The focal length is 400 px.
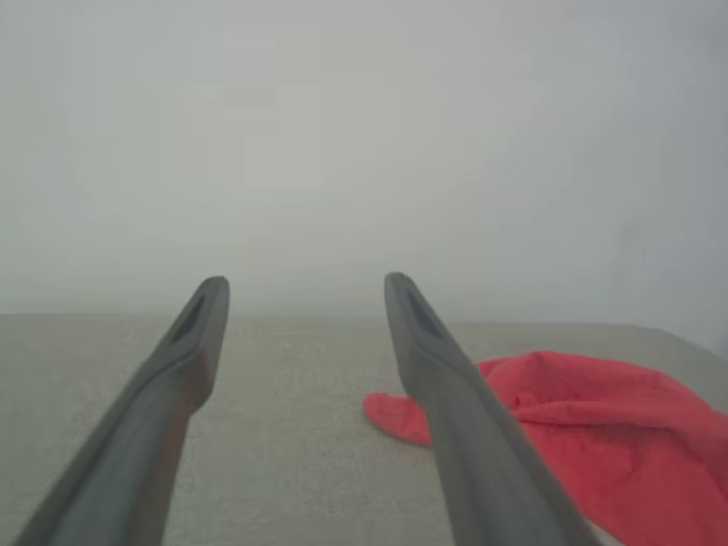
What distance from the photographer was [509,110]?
0.65 meters

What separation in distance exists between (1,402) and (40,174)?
35.1cm

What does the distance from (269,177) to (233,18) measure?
0.21m

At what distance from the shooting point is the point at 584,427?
29.5 cm

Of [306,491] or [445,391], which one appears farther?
[306,491]

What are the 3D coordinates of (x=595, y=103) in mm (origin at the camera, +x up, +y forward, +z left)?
(288, 685, -390)

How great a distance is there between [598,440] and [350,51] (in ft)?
1.74

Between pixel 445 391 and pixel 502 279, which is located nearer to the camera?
pixel 445 391

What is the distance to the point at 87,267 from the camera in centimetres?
55.5

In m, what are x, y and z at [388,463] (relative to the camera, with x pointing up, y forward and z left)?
(-0.145, 0.307, -0.018)

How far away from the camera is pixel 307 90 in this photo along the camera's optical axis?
54.6 centimetres

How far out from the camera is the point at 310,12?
507 mm

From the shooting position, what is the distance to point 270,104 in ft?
1.77

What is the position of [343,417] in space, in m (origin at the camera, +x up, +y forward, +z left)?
(-0.124, 0.341, 0.019)

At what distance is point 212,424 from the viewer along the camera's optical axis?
308 mm

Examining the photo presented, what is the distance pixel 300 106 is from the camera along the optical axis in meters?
0.55

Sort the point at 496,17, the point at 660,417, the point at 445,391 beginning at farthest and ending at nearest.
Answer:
the point at 496,17
the point at 660,417
the point at 445,391

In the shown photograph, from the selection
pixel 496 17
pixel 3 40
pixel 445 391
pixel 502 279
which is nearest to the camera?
pixel 445 391

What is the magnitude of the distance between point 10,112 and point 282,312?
47.8 centimetres

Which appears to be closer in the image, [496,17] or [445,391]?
[445,391]

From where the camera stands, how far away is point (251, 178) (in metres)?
0.57

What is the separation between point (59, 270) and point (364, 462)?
540mm

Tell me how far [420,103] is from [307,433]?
49.8cm
